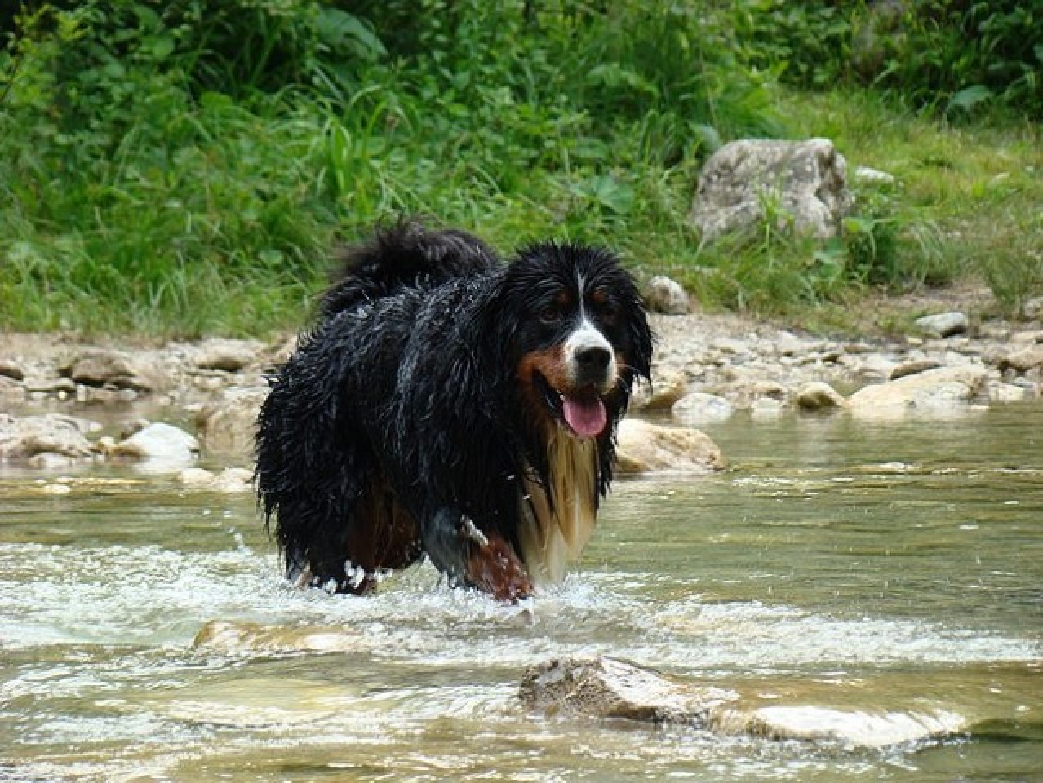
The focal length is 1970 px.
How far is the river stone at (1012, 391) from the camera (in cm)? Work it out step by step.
Endpoints: (989, 391), (1042, 398)
Real span ~ 30.1 cm
Span in pixels = sqrt((1042 - 989)**2 + (398 - 391)**2) = 53 px
Distance from the camera = focal length * real span / span in pixels = 1970 * 30.1 / 53 = 1118.8 cm
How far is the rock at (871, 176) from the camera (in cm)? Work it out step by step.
Endpoints: (852, 172), (896, 180)
Real span ~ 35.0 cm
Span in pixels = sqrt((896 - 852)**2 + (180 - 172)**2) = 45 px
Distance from the camera = focal length * real span / span in pixels = 1970 * 35.0 / 45 = 1532.2 cm
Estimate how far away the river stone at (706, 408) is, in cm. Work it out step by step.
Endpoints: (671, 410), (734, 410)
Real span ~ 34.4 cm
Span in pixels = 734 - 671 = 63 px
Distance from the camera = focal length * real span / span in pixels = 1970 * 34.4 / 63 = 1075.7 cm
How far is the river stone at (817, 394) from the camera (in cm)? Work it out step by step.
Endpoints: (795, 405), (846, 399)
Real span ~ 27.3 cm
Span in pixels = sqrt((846 - 795)**2 + (405 - 399)**2) = 51 px
Distance from the camera = focal length * real span / span in pixels = 1970 * 27.3 / 51 = 1054.5 cm
